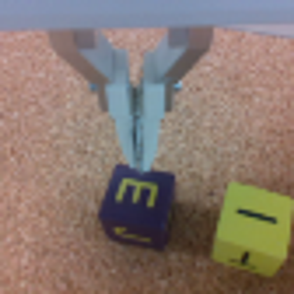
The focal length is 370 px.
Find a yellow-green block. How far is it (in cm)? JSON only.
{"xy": [253, 232], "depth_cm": 18.0}
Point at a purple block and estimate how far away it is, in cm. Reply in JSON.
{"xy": [134, 208], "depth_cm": 19.1}
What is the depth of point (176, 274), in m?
0.206
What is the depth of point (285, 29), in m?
0.304
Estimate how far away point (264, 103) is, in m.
0.269
